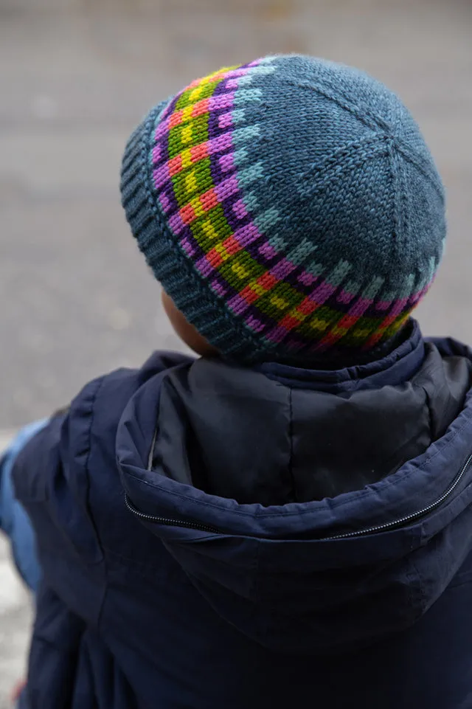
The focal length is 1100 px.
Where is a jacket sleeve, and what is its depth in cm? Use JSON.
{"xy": [63, 506], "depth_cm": 64.8}
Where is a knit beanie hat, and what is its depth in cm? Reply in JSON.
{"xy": [287, 208], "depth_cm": 58.0}
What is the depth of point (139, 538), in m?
0.62
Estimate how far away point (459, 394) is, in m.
0.63
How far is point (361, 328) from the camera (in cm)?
61.9
